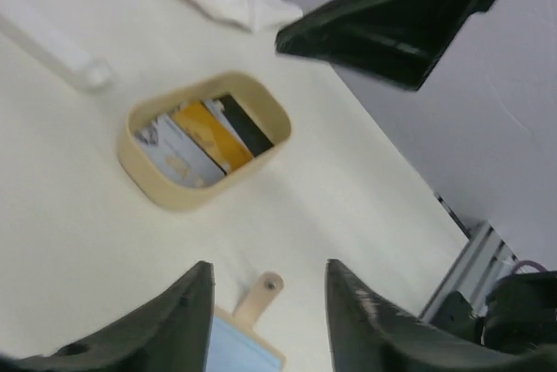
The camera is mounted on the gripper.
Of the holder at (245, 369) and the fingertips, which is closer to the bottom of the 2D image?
the holder at (245, 369)
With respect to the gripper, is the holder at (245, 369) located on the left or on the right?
left
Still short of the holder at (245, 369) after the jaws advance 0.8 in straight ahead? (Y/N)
Y
